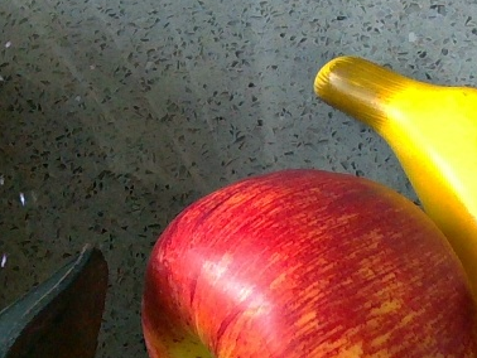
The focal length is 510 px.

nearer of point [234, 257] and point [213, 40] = Point [234, 257].
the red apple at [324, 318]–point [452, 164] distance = 7 cm.
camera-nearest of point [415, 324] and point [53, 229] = Point [415, 324].
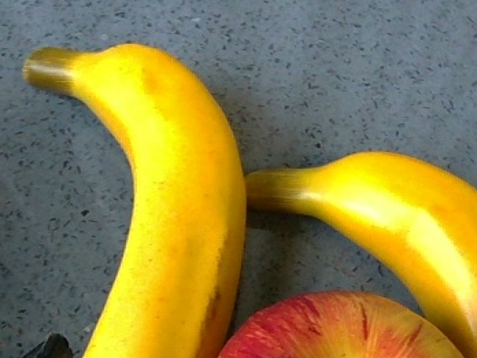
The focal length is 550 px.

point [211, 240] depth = 17 cm.
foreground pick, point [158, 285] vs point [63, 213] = Point [158, 285].
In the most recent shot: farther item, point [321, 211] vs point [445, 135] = Point [445, 135].
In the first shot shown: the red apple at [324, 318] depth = 8 cm.
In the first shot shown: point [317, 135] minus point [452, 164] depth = 4 cm.
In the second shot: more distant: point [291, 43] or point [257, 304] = Point [291, 43].
